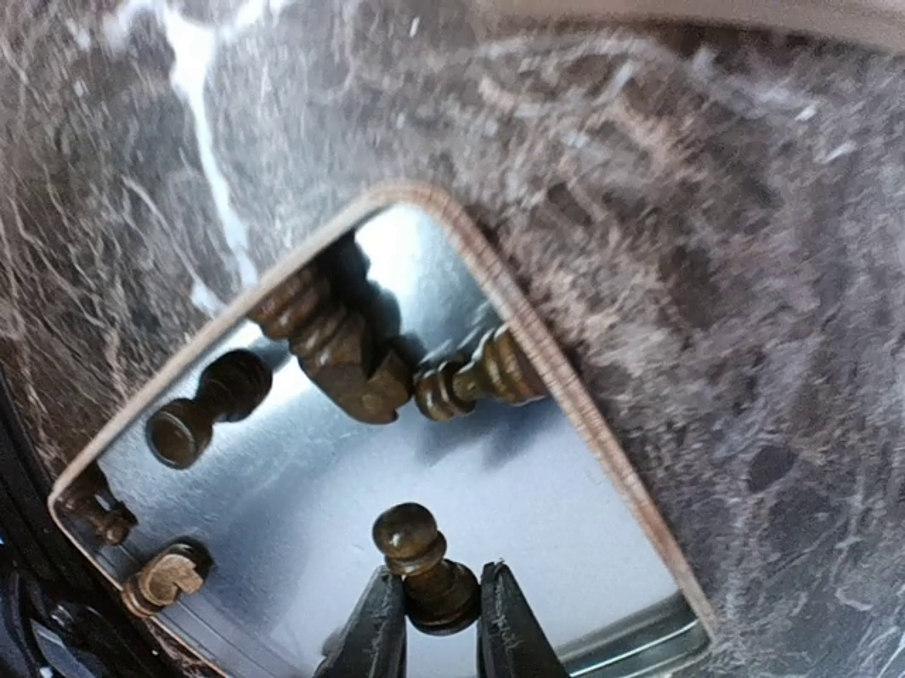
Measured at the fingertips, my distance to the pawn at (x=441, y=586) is 1.5cm.
